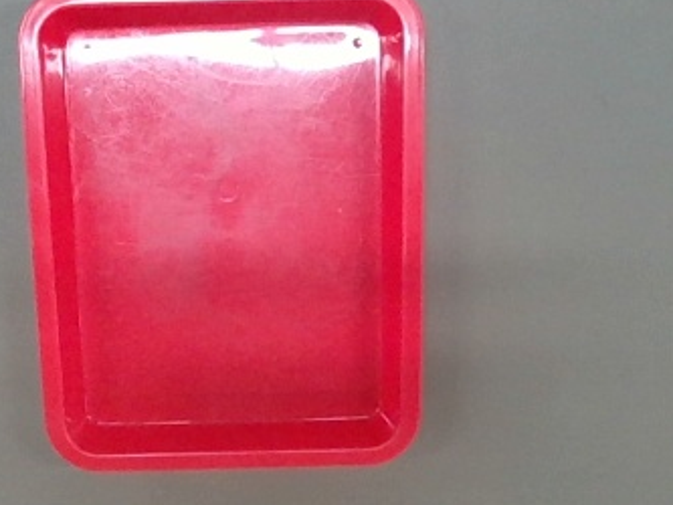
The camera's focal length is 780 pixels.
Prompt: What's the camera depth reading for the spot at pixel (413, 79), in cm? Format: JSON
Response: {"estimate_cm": 52.5}

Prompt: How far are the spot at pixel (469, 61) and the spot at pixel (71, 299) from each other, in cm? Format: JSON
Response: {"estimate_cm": 32.5}

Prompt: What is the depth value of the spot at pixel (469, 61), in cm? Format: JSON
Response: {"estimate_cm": 55.3}

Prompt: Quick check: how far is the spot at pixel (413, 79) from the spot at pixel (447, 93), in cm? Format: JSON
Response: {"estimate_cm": 4.0}

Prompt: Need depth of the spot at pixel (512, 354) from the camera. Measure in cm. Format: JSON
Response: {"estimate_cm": 59.0}

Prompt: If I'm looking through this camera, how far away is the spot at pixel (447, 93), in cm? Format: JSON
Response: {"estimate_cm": 55.5}

